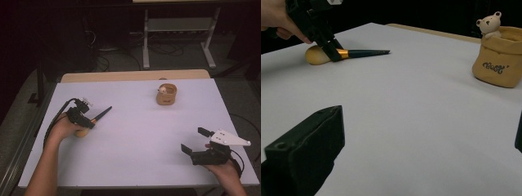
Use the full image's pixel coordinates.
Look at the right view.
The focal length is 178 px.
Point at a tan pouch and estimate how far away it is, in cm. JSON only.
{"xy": [505, 57], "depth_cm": 25.7}
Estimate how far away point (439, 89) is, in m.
0.293
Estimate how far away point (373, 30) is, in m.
0.607
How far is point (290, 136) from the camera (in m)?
0.061
